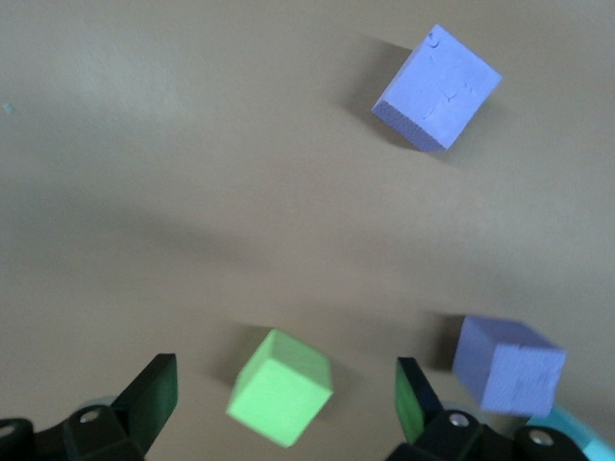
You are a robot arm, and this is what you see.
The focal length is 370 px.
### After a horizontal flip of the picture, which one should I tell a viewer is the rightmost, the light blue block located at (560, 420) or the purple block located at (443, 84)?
the purple block

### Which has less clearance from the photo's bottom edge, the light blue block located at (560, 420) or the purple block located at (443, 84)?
the light blue block

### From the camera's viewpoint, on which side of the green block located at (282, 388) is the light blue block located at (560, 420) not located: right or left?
left

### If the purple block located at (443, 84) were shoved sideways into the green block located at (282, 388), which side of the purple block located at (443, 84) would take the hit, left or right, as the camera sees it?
left

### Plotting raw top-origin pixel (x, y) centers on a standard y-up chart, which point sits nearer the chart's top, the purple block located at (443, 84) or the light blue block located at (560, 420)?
the light blue block

